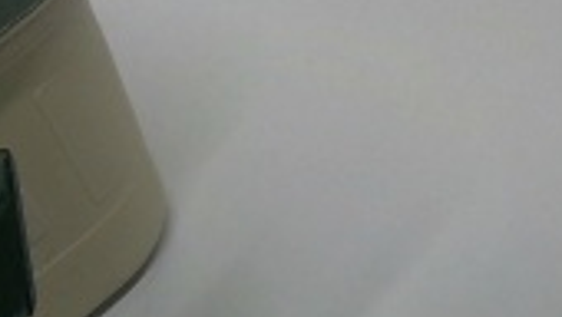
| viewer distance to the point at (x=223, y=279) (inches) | 6.7 |
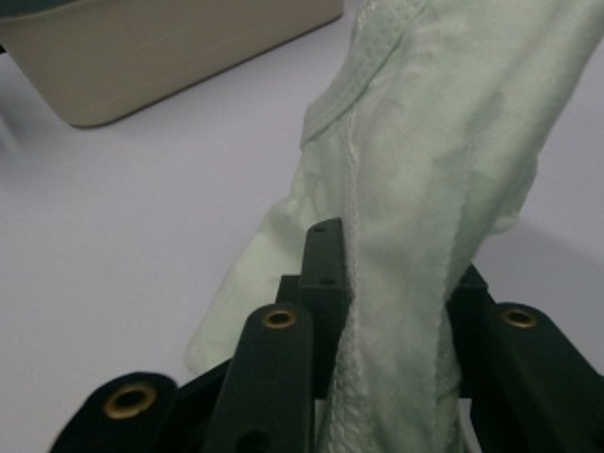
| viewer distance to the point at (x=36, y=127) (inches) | 11.9 |
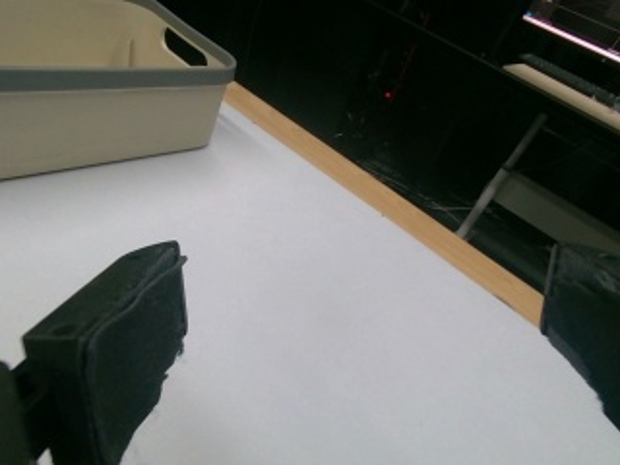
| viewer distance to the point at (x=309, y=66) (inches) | 60.1 |
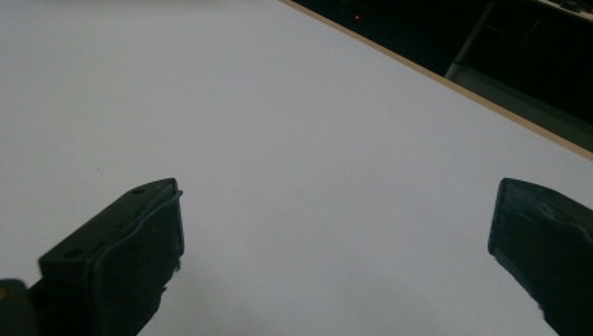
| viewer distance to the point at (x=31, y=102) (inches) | 7.9 |
